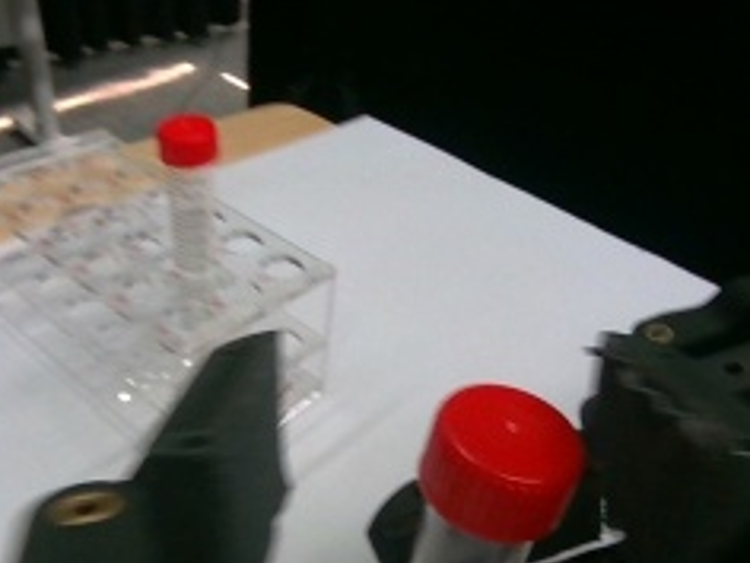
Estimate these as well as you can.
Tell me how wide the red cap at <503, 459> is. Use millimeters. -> ~20 mm.
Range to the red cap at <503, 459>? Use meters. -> ~0.088 m.
